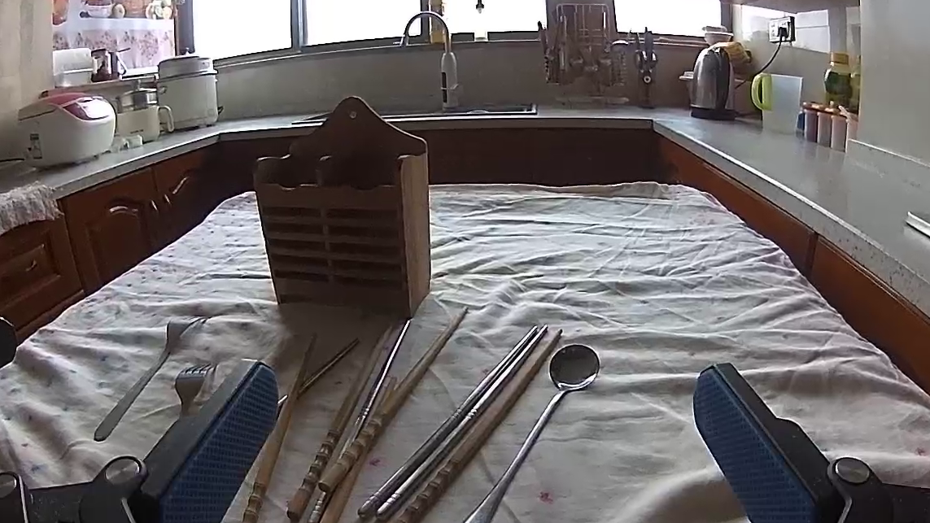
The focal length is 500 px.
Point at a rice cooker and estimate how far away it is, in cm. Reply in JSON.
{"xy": [72, 125], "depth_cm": 106.5}
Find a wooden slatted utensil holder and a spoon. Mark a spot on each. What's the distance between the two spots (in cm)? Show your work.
Wooden slatted utensil holder: at (347, 202), depth ≈ 40.6 cm
Spoon: at (574, 367), depth ≈ 33.6 cm
Offset in the image plane ≈ 21.1 cm
Depth offset = 40.6 - 33.6 = 7.0 cm
Distance = sqrt(offset in the image plane^2 + depth offset^2) = sqrt(21.1^2 + 7.0^2) = 22.2 cm
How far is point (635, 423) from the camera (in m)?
0.281
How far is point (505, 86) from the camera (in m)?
1.930
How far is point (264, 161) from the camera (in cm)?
42.6
